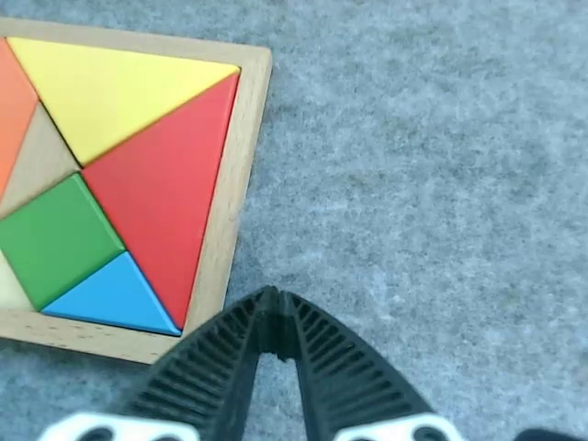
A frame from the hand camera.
Along the camera's viewing axis, the surface at (300, 184) is 15.2 centimetres out.
In this image, the depth of the surface at (221, 251) is roughly 14.0 centimetres.
The Euclidean distance from the surface at (11, 186) to the surface at (439, 66) measures 16.4 centimetres.
